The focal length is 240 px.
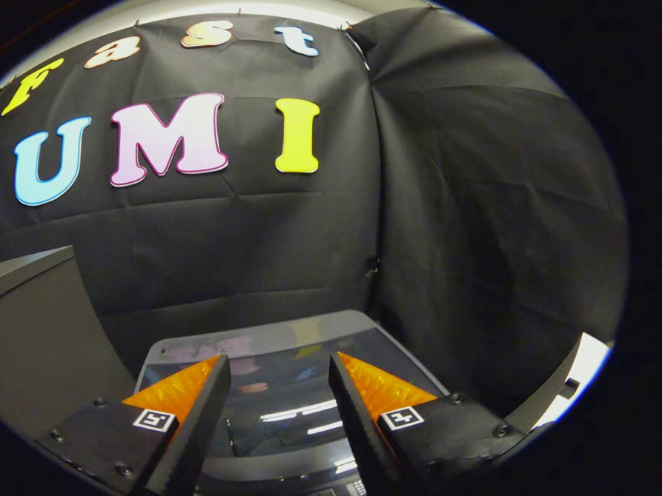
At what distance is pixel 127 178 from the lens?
48.1 cm

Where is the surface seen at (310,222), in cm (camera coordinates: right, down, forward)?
(-6.5, -9.9, 81.1)

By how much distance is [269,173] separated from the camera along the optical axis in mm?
706

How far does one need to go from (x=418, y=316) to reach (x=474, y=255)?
34.5cm

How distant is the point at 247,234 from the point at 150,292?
377 millimetres

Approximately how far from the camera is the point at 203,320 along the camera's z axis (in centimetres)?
68.8

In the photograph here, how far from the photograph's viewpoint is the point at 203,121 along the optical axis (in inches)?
22.12

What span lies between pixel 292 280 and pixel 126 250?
0.559m

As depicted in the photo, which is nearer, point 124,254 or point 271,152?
point 124,254

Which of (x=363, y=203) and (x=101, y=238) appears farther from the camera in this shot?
(x=363, y=203)

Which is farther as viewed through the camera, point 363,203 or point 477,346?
point 363,203

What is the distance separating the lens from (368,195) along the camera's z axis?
35.67 inches

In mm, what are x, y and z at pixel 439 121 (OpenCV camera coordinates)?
(386, -475, 638)

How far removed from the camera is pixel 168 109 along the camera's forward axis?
0.492 meters

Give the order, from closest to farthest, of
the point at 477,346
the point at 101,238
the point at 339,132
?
the point at 101,238
the point at 477,346
the point at 339,132

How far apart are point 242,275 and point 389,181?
0.650 metres

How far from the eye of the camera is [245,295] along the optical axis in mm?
746

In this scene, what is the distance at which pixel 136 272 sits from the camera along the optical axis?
1.791ft

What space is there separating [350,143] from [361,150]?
0.051m

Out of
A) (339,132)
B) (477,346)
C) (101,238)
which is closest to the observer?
(101,238)

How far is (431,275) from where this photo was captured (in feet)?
2.614

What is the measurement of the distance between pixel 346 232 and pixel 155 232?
0.643 metres

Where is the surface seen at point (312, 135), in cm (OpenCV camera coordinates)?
(-4.4, -44.1, 75.0)
